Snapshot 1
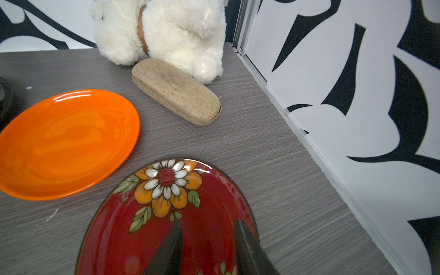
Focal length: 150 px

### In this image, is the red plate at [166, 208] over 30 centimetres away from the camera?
no

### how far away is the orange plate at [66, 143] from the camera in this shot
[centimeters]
19.6 centimetres

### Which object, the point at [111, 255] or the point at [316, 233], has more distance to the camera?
the point at [316, 233]

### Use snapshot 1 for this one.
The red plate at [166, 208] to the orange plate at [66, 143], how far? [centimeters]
15.5 centimetres

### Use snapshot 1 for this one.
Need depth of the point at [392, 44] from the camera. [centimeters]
18.6 centimetres

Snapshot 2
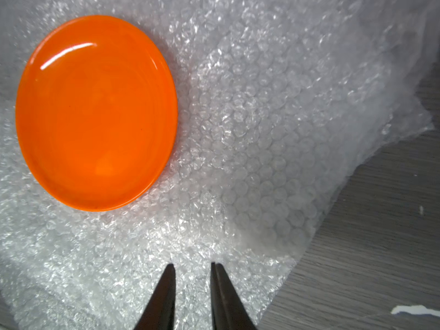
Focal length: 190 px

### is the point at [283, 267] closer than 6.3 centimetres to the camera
no

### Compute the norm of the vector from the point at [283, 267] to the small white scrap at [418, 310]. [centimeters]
9.5 centimetres

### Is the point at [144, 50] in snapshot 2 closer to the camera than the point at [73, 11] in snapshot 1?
yes

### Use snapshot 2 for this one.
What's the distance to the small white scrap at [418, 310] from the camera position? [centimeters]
15.0 centimetres

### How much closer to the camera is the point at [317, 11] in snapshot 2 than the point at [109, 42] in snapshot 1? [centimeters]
12.6 centimetres

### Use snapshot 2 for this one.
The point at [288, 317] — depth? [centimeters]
16.0 centimetres

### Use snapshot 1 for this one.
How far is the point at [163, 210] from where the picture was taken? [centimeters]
16.2 centimetres

